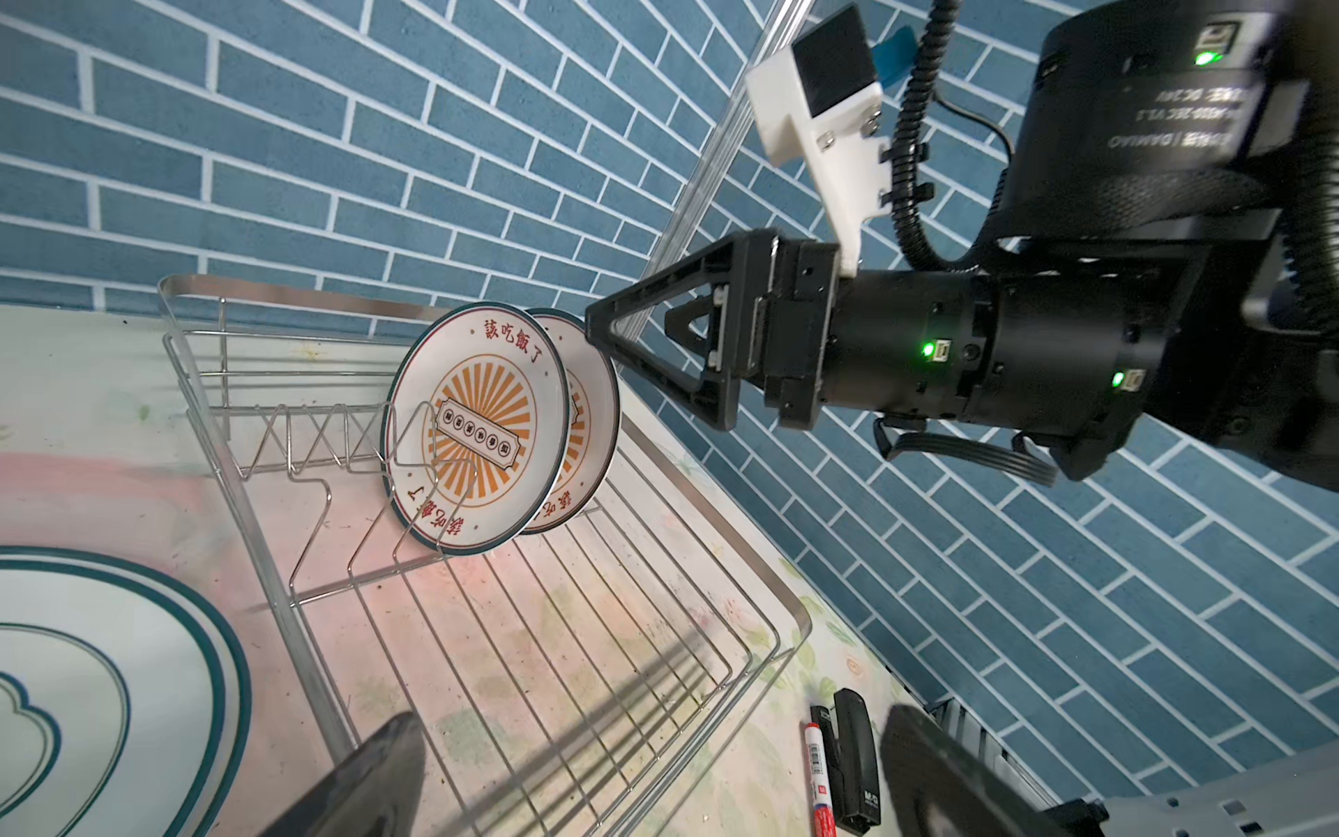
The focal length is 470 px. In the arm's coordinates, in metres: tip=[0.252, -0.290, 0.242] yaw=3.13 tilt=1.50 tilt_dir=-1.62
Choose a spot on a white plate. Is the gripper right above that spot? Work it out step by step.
White plate: at (123, 664)
Spot straight below the gripper: below the picture
Offset right in the picture ≈ -0.167 m
Offset up in the picture ≈ 0.094 m
Picture right, in the arm's axes = (cos(yaw), sin(yaw)) = (cos(3.13), sin(3.13)) = (-1.000, 0.012)
Picture up, in the arm's axes = (-sin(yaw), cos(yaw)) = (-0.012, -1.000)
Move = offset right × picture right + offset up × picture up = -0.167 × (-1.000, 0.012) + 0.094 × (-0.012, -1.000) = (0.166, -0.096) m
New position = tip + move = (0.252, -0.290) + (0.166, -0.096) = (0.418, -0.386) m
Length of the move = √(0.166² + (-0.096)²) = 0.192 m
Lined up (within 0.02 m)? 0.192 ≥ 0.02, so no
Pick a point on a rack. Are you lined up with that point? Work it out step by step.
Rack: at (579, 652)
Spot straight below the gripper: below the picture
Offset right in the picture ≈ 0.070 m
Offset up in the picture ≈ 0.200 m
Picture right, in the arm's axes = (cos(yaw), sin(yaw)) = (cos(3.13), sin(3.13)) = (-1.000, 0.012)
Picture up, in the arm's axes = (-sin(yaw), cos(yaw)) = (-0.012, -1.000)
Move = offset right × picture right + offset up × picture up = 0.070 × (-1.000, 0.012) + 0.200 × (-0.012, -1.000) = (-0.072, -0.199) m
New position = tip + move = (0.252, -0.290) + (-0.072, -0.199) = (0.180, -0.489) m
Length of the move = √((-0.072)² + (-0.199)²) = 0.212 m
Lined up (within 0.02 m)? 0.212 ≥ 0.02, so no
